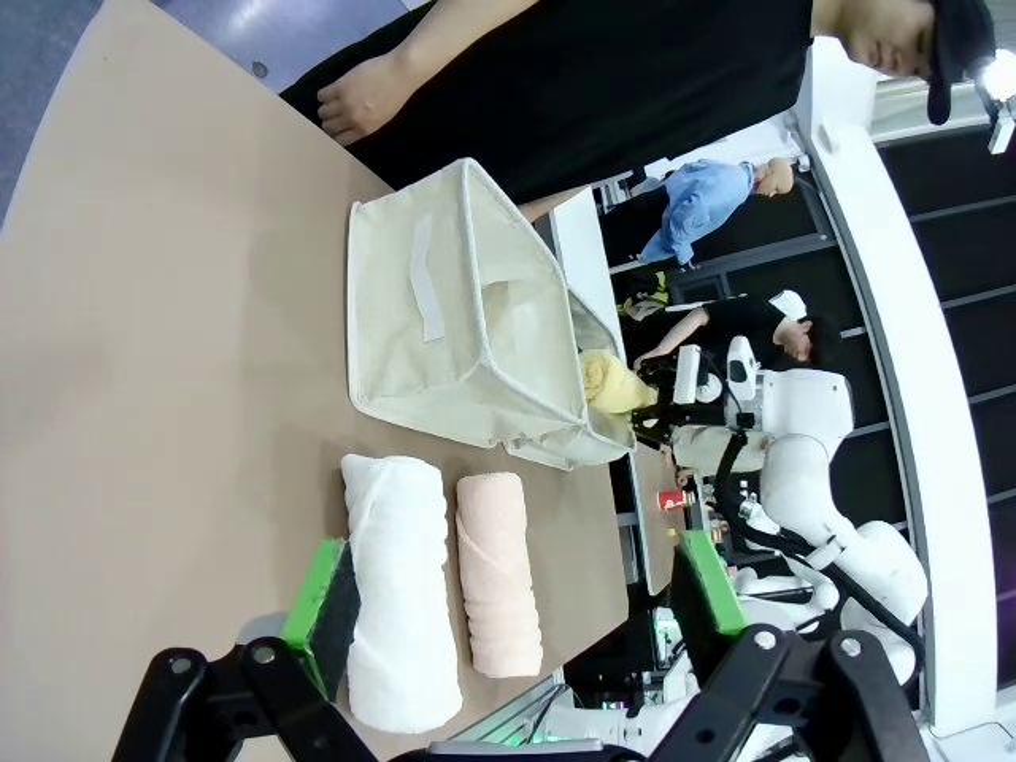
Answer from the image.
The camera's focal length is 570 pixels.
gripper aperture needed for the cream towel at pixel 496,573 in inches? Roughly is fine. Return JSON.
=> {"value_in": 3}
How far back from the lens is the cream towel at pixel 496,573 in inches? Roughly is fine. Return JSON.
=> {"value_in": 22}
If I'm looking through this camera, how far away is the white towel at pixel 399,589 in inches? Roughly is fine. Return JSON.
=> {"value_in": 15}
